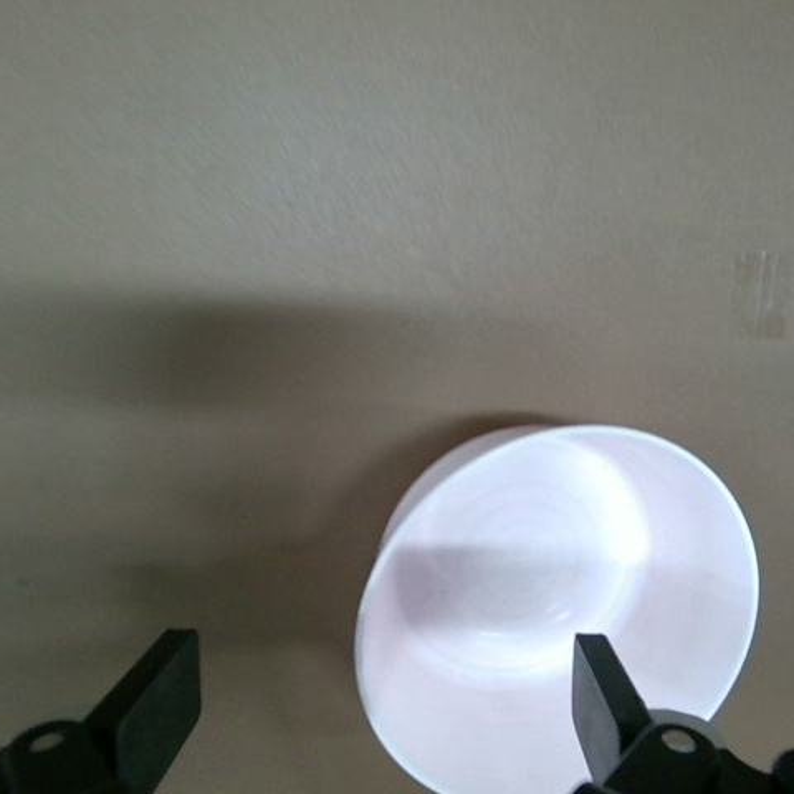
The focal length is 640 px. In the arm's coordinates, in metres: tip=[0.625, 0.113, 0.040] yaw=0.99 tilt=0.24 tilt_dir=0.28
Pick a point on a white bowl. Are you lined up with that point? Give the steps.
White bowl: pixel (540, 536)
Spot straight below the gripper: (367, 547)
Offset right in the picture: about 0.059 m
Offset up in the picture: about 0.001 m
Picture right, in the arm's axes = (cos(yaw), sin(yaw)) = (cos(0.99), sin(0.99)) = (0.549, 0.836)
Picture up, in the arm's axes = (-sin(yaw), cos(yaw)) = (-0.836, 0.549)
Move = offset right * picture right + offset up * picture up = 0.059 * (0.549, 0.836) + 0.001 * (-0.836, 0.549) = (0.032, 0.050) m
Target = tip + move = (0.625, 0.113) + (0.032, 0.050) = (0.657, 0.163) m
Length of the move = sqrt(0.032^2 + 0.050^2) = 0.059 m
Lined up (within 0.02 m)? 0.059 >= 0.02, so no
